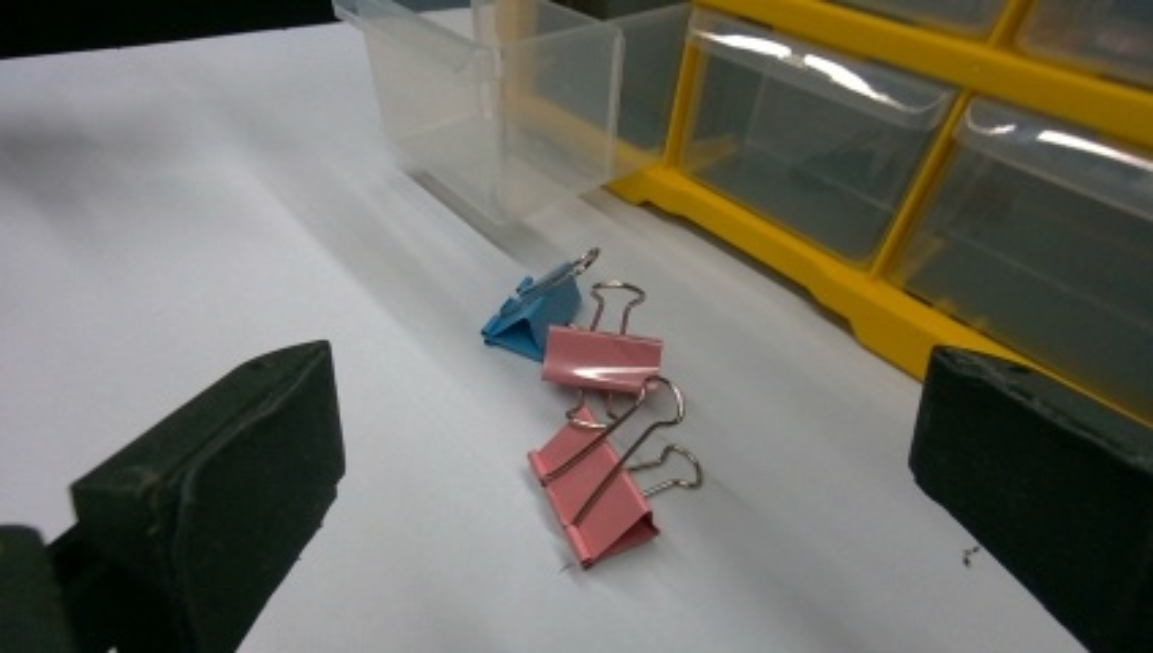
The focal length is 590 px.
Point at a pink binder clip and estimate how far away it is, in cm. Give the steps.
Location: (599, 501)
Endpoints: (604, 427), (656, 532)
Size in pixels = sqrt((656 - 604)^2 + (532 - 427)^2) = 117 px
Physical size: about 3.5 cm
Depth = focal length * physical size / size in pixels = 590 * 3.5 / 117 = 17.6 cm
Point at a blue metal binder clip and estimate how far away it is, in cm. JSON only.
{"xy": [542, 306], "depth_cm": 23.4}
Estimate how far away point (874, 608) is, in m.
0.172
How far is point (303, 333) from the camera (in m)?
0.238
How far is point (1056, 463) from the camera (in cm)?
6.9
